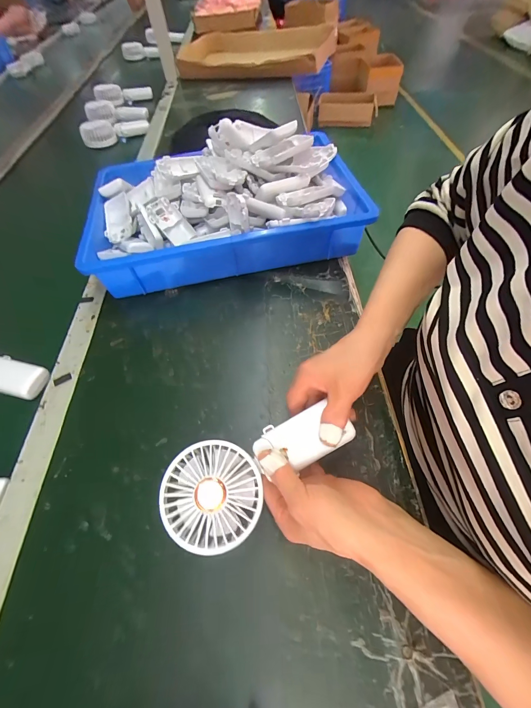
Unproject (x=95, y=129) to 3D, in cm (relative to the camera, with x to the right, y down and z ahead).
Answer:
(-50.1, -66.0, 83.9)

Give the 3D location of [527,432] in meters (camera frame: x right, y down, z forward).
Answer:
(0.159, 0.048, 0.173)

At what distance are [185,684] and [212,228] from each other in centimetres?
52.1

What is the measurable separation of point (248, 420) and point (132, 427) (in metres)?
0.14

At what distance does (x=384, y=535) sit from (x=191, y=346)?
0.31 m

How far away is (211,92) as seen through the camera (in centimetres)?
102.5

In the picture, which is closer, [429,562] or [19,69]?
[429,562]

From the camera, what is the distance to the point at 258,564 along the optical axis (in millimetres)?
267

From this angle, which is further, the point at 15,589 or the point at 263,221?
the point at 263,221

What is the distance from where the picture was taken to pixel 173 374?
1.277 ft

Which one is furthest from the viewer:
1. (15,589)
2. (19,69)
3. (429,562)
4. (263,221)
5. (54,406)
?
(19,69)

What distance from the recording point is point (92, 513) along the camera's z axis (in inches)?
11.61

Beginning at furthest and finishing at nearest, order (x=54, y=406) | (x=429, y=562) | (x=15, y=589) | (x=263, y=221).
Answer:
1. (x=263, y=221)
2. (x=54, y=406)
3. (x=15, y=589)
4. (x=429, y=562)

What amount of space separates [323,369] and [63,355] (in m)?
0.37

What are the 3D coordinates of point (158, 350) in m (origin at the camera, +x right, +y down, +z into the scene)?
(-0.153, -0.005, 0.408)

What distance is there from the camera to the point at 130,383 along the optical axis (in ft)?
1.24

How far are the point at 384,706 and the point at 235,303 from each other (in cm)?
43.0

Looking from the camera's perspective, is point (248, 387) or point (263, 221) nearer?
point (248, 387)

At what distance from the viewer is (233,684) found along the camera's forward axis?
227 millimetres

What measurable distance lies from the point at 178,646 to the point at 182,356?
0.29 metres

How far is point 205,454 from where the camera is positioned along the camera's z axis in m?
0.25

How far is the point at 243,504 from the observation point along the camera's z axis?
24.0 cm

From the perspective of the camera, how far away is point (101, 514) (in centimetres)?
29.4
